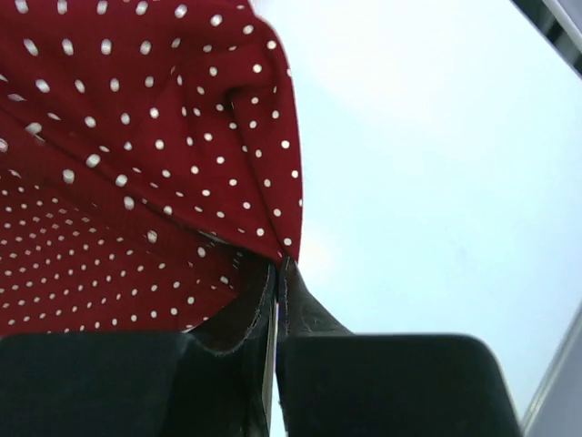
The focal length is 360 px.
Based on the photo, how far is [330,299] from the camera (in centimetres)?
36.3

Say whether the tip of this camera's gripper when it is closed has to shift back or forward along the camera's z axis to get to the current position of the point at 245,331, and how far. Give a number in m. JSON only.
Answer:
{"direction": "back", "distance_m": 0.072}

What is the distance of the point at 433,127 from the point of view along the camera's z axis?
39.4 centimetres

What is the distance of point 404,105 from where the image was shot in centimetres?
38.2

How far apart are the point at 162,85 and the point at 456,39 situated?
14.47 inches

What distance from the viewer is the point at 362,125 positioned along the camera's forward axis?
36.8 cm

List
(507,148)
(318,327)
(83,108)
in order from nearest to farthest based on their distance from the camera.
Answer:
(318,327) → (83,108) → (507,148)

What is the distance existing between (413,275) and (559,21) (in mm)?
375

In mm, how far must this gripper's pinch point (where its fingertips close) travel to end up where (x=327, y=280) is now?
220

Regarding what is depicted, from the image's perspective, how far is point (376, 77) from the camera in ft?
1.222

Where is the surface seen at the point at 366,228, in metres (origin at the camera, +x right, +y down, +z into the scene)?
(0.077, 0.007, 0.372)

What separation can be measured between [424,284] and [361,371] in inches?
15.45

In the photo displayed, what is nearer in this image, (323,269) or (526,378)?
(323,269)

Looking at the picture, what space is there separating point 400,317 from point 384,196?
13.2cm

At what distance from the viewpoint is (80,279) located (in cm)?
19.3

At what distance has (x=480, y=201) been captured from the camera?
415 millimetres

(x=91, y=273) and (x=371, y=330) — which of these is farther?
(x=371, y=330)

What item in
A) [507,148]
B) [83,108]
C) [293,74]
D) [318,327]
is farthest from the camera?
[507,148]

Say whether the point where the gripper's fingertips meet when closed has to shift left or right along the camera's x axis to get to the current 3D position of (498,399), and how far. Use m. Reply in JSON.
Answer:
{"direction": "right", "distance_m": 0.023}

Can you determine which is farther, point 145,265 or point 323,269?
point 323,269

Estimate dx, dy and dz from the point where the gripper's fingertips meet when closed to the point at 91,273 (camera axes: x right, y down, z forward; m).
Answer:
(-0.104, 0.009, 0.045)

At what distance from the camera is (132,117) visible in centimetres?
16.9

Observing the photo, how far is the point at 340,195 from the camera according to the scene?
14.30 inches

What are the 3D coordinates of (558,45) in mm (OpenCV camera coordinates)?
(334, -221, 447)

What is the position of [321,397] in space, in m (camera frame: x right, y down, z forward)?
(0.002, 0.015, 0.030)

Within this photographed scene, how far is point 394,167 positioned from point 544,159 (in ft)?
0.716

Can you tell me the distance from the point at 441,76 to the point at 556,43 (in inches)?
7.19
